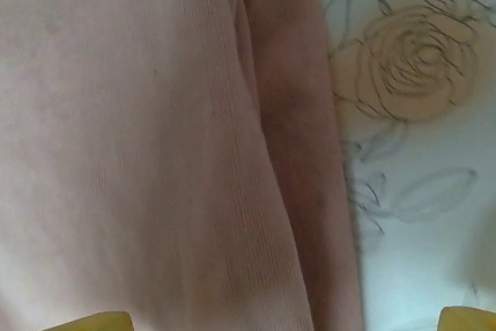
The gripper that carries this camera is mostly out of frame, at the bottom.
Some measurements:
What distance lies between the pink cloth at (81, 112) and the tips of the gripper? Tell me briefly. My estimate: 7.6 centimetres.
